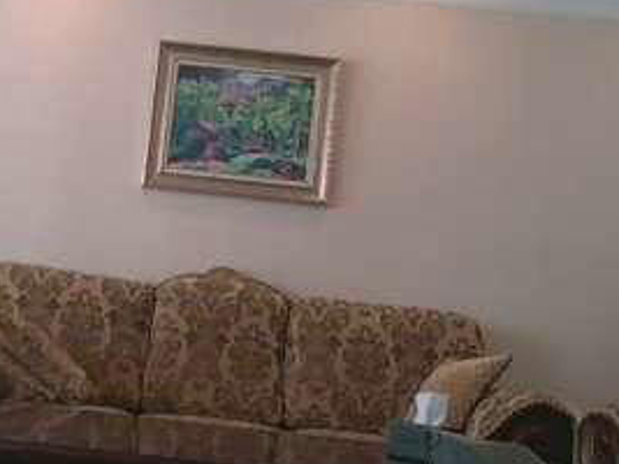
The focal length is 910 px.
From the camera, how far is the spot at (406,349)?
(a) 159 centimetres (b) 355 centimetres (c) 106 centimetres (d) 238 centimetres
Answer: b
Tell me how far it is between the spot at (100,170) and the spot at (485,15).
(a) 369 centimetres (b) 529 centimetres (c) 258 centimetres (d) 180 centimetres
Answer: d
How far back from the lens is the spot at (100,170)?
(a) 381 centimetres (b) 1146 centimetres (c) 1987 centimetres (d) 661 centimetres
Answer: a
